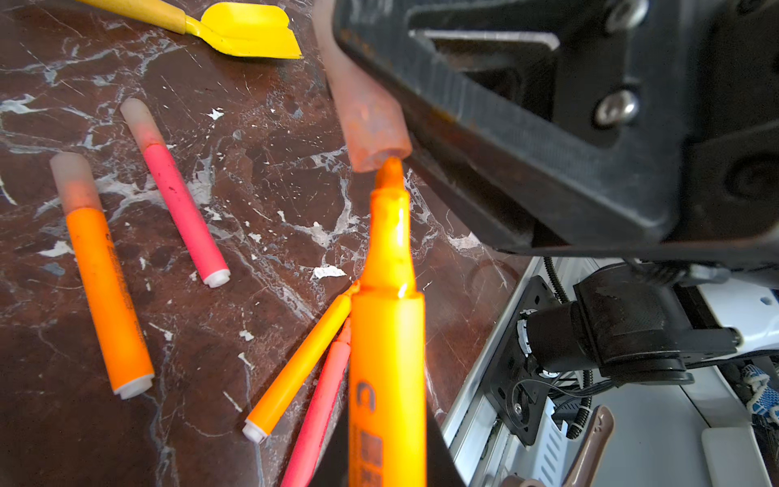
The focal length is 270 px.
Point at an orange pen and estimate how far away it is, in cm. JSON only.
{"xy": [120, 337], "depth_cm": 14.0}
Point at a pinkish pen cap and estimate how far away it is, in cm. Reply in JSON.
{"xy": [136, 114], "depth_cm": 18.7}
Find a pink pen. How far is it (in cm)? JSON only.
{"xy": [188, 218], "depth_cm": 17.8}
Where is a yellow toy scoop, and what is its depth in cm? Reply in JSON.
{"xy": [244, 29], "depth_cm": 27.7}
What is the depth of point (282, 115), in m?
0.272
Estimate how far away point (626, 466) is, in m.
0.330
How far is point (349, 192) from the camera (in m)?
0.278
